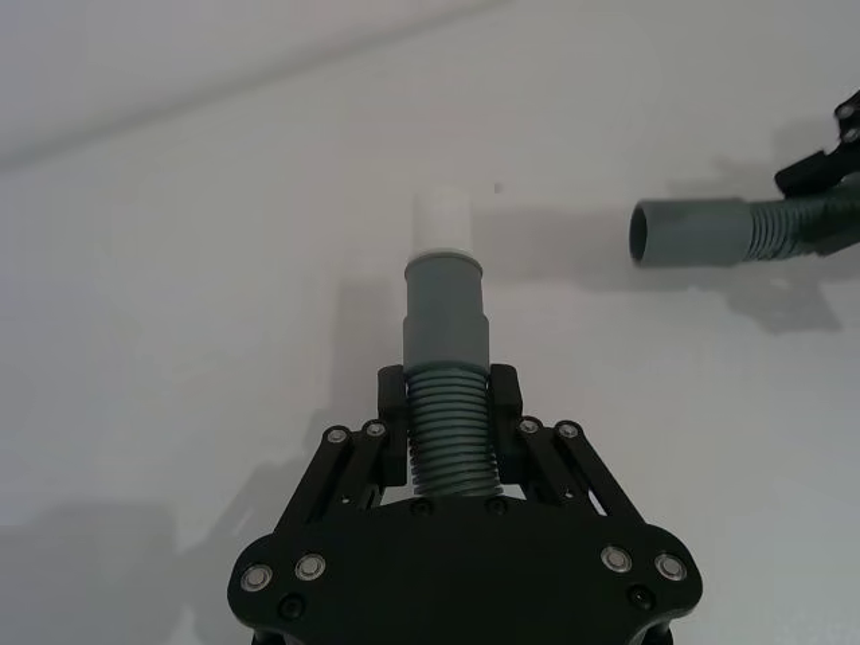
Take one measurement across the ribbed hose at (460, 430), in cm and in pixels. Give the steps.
True size ≈ 2.1 cm
Opposite edges: (410, 436), (488, 428)
Size in the image = √((488 − 410)² + (436 − 428)²) = 78 px
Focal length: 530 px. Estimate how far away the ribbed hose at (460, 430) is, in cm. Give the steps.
Depth = focal length × true size / size in the image = 530 × 2.1 / 78 = 14.3 cm
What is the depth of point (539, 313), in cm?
18.0
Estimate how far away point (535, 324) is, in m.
0.178
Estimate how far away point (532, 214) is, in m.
0.204
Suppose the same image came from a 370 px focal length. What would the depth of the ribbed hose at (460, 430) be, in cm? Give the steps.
Depth = focal length × true size / size in the image = 370 × 2.1 / 78 = 10.0 cm
